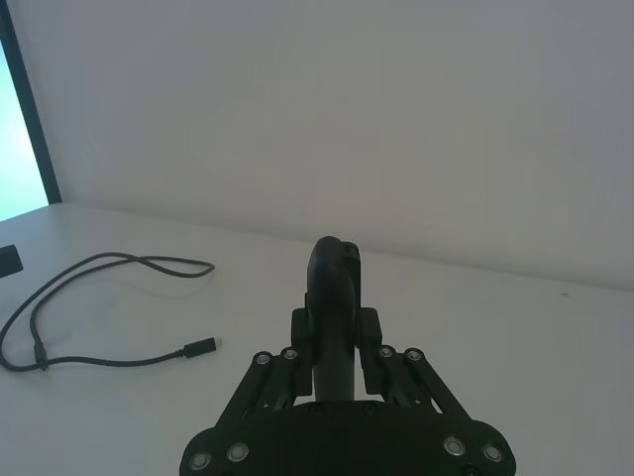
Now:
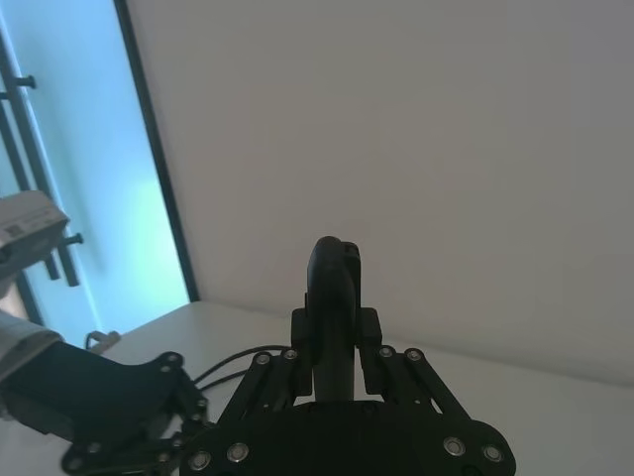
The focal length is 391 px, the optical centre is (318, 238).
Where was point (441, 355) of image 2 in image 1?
[289, 247]
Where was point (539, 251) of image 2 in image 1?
[367, 166]
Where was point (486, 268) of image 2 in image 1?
[329, 178]
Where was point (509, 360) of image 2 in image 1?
hidden
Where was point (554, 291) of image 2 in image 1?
[374, 197]
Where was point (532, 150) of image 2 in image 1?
[371, 86]
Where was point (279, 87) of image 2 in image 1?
out of view
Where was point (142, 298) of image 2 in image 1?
out of view
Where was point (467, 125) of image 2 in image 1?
[326, 56]
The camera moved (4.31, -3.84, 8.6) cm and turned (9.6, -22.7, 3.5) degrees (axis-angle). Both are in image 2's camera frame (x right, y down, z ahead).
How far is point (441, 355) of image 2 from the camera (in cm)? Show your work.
Match in image 1: (289, 247)
Lens distortion: small
With the camera's turn undone = (289, 247) rotated by (-9.6, 22.7, -3.5) degrees = (453, 313)
Disparity in y = 313 - 355 = -42 px
Pixels from centre = 313 - 238 = 75 px
Depth = (focal length * move down - pixels from centre * move ahead) / disparity = (391 * (-3.84) - 75 * 8.6) / (-42) = (-1501.44 - 645) / (-42) = -2146.44 / (-42) = 51.1 cm
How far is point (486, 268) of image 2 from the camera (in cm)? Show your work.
Match in image 1: (329, 178)
Lens distortion: small
With the camera's turn undone = (329, 178) rotated by (-9.6, 22.7, -3.5) degrees = (492, 237)
Disparity in y = 237 - 268 = -31 px
Pixels from centre = 237 - 238 = -1 px
Depth = (focal length * move down - pixels from centre * move ahead) / disparity = (391 * (-3.84) - (-1) * 8.6) / (-31) = (-1501.44 - (-8.6)) / (-31) = -1492.84 / (-31) = 48.2 cm
